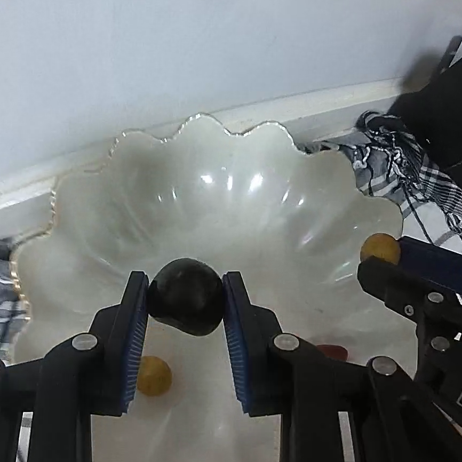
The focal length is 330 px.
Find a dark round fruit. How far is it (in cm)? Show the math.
Pixel: (186, 293)
Endpoints: (175, 327), (202, 262)
Size in the image = √((202 − 175)² + (327 − 262)²) = 70 px
True size ≈ 2.5 cm
Depth = focal length × true size ÷ size in the image = 330 × 2.5 ÷ 70 = 11.8 cm
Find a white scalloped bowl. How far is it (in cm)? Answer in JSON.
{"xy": [263, 209], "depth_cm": 27.3}
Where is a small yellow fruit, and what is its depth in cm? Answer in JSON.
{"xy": [154, 373], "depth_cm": 18.5}
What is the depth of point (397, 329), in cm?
18.7
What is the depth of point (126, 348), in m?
0.078
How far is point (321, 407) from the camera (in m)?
0.053
